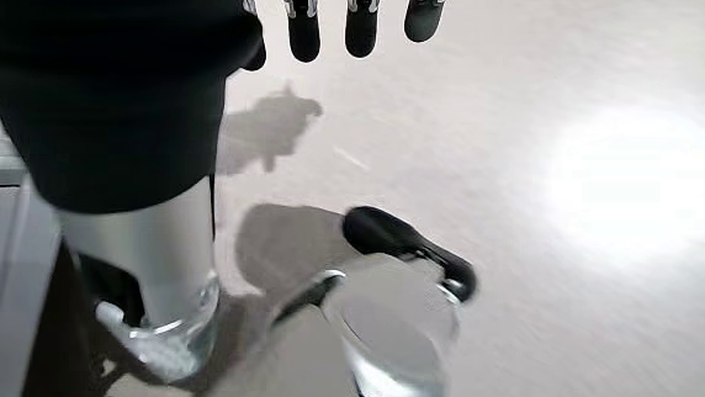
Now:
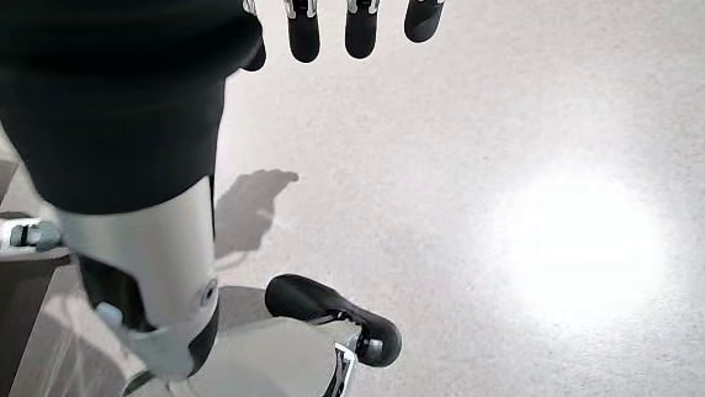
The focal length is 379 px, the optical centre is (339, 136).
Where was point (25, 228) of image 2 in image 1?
hidden
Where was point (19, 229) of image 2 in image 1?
hidden
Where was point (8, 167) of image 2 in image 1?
hidden
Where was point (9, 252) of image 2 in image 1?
hidden
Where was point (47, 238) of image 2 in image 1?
hidden
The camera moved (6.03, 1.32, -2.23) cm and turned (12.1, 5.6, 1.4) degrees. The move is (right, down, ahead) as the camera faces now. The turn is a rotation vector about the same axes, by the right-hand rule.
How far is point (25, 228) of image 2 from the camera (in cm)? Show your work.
Match in image 1: hidden, so can't triangulate
Estimated depth ≈ 59.7 cm
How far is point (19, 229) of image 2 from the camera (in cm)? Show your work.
Match in image 1: hidden, so can't triangulate
Estimated depth ≈ 59.0 cm
